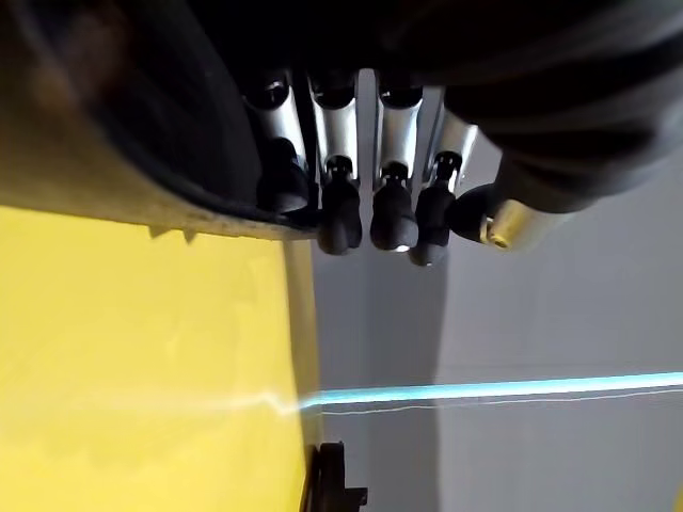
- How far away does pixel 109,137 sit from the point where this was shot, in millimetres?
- 65mm
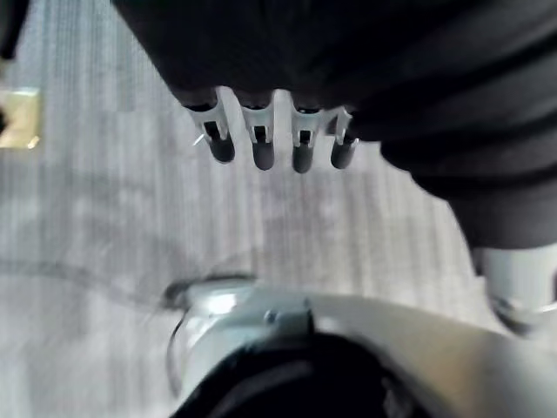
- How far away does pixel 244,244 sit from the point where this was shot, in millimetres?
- 666mm
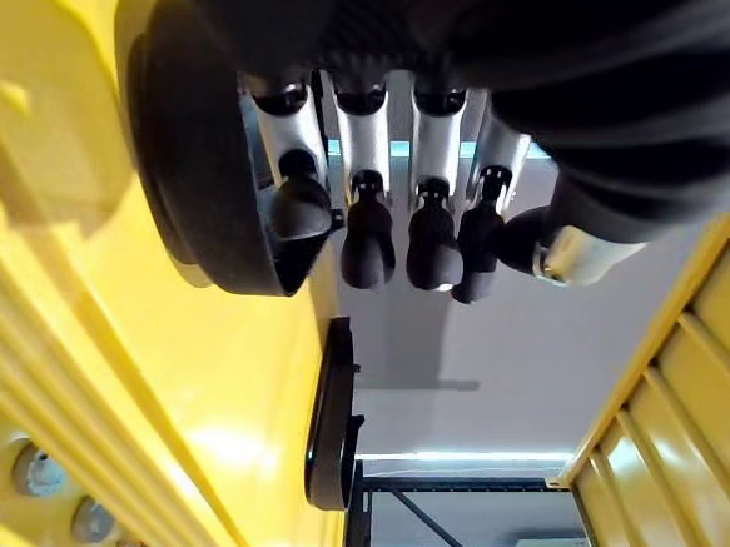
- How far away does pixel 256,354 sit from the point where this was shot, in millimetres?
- 320mm
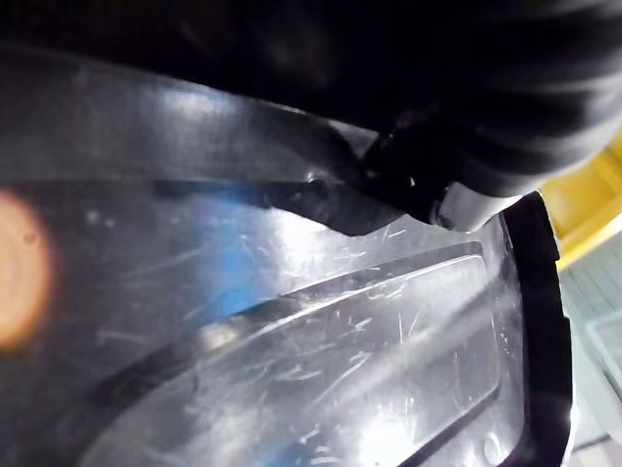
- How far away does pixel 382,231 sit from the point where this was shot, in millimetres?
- 108mm
